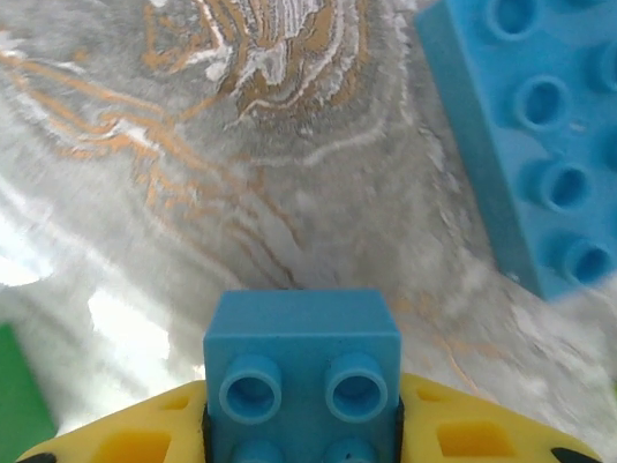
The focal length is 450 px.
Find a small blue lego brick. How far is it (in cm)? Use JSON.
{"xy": [302, 363], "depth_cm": 7.2}
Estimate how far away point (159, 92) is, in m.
0.095
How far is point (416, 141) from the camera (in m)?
0.101
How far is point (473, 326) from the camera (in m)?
0.112
